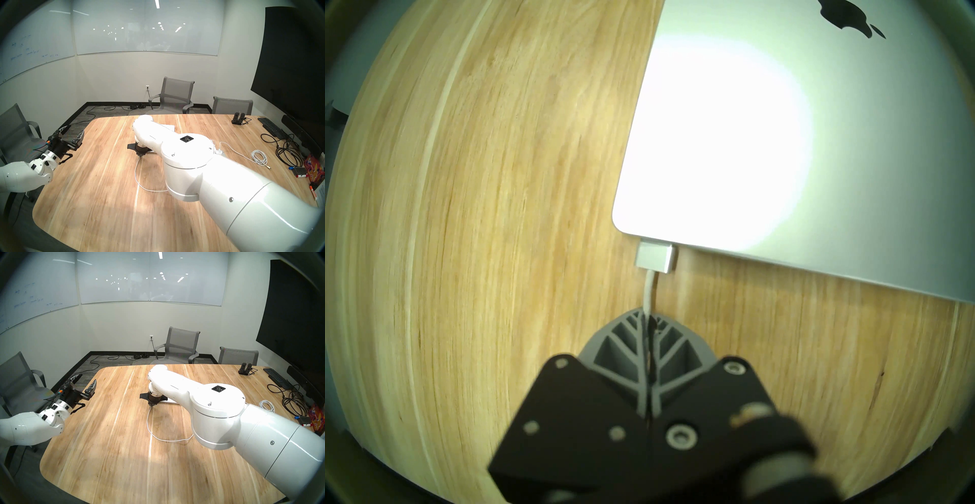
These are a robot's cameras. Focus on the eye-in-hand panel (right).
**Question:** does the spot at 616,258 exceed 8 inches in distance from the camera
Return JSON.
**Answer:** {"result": false}

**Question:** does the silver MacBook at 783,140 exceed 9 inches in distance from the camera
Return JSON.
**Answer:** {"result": false}

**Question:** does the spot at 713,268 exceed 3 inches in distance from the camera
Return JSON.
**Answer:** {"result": true}

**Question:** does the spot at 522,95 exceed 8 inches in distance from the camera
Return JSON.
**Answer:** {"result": false}

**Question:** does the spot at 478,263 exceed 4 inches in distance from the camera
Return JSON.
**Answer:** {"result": true}

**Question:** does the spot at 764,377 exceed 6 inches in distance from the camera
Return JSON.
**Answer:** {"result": false}

